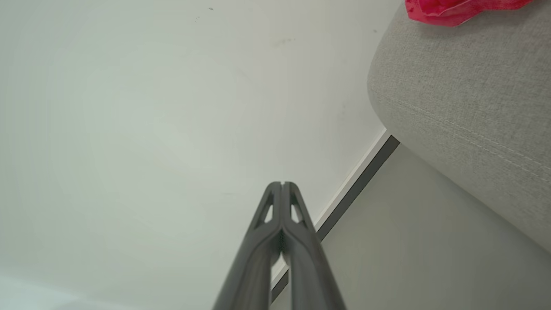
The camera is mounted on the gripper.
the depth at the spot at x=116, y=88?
Looks like 23.1 inches.
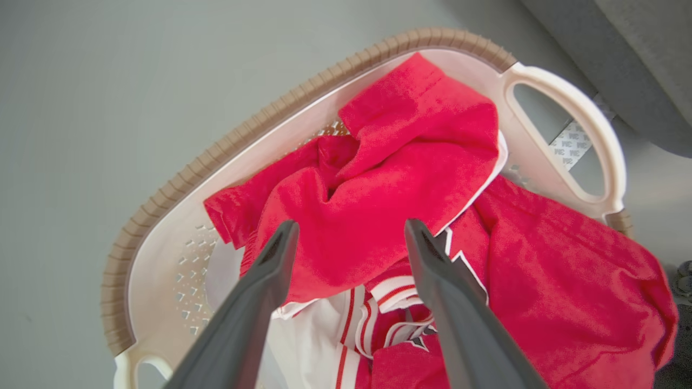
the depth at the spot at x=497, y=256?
Looks like 6.4 inches.
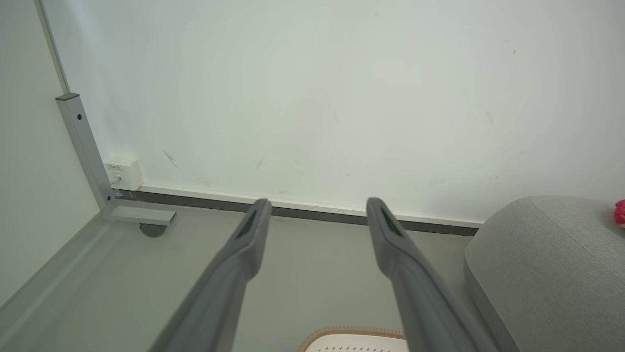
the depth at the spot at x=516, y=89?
Looks like 23.7 inches.
